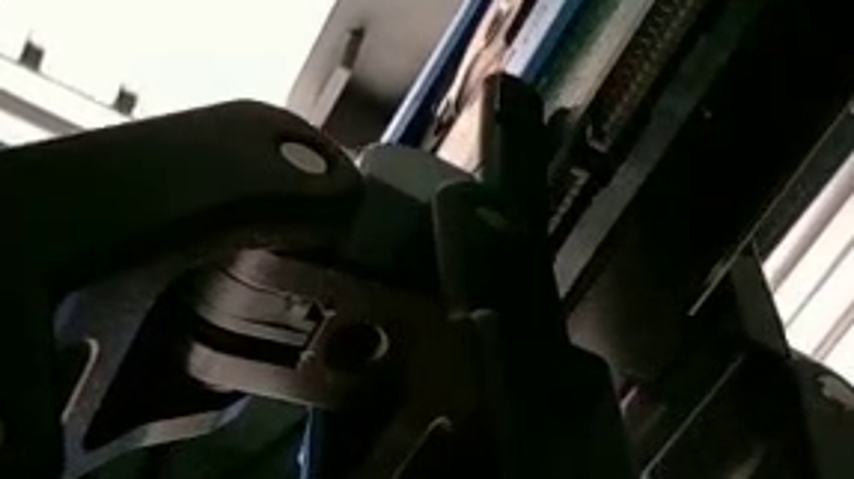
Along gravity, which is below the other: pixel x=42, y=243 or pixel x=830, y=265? pixel x=830, y=265
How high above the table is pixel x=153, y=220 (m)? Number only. 0.364
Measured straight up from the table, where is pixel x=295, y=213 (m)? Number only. 0.353
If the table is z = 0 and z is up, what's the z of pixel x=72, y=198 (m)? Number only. 0.365
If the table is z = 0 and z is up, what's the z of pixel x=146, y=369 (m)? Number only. 0.361
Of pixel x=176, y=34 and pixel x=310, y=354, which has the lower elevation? pixel x=176, y=34
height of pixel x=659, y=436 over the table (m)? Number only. 0.341
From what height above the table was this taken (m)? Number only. 0.450
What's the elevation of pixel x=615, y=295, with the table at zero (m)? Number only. 0.335
